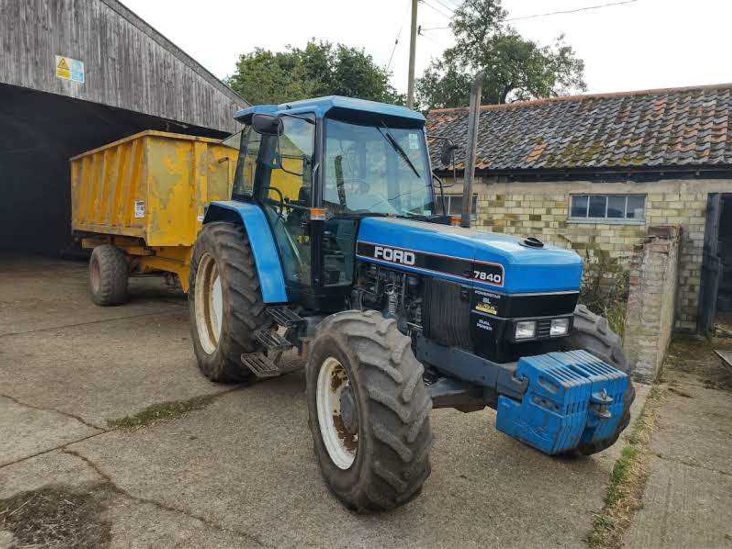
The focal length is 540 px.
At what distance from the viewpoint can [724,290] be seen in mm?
11746

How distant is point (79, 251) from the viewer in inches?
585

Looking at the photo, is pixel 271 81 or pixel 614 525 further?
pixel 271 81

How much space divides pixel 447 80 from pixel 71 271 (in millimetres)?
20463

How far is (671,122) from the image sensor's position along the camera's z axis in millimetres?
10206

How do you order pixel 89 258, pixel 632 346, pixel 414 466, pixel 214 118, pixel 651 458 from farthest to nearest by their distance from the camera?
pixel 89 258, pixel 214 118, pixel 632 346, pixel 651 458, pixel 414 466

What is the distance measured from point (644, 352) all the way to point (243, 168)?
4.59 metres

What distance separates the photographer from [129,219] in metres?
7.61

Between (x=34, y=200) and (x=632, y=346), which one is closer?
(x=632, y=346)

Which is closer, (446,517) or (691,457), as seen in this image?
(446,517)

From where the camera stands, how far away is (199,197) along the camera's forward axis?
24.0ft

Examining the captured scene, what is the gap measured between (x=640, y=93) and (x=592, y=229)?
13.3ft

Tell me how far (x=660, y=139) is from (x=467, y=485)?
8.68 metres

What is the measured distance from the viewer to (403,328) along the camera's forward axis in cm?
370

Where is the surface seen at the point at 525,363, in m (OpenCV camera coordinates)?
(0.86, 0.48, 2.91)

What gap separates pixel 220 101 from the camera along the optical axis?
39.5 ft

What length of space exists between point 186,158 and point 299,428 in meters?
4.74

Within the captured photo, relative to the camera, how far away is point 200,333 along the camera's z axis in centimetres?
516

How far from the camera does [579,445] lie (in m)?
3.18

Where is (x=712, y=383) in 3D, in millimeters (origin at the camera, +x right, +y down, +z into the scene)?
(3863, 1212, 6049)

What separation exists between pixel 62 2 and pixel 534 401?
392 inches

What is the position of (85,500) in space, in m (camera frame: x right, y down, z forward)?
(-1.53, 1.23, 2.96)

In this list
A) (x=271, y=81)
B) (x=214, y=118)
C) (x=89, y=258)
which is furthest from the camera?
(x=271, y=81)
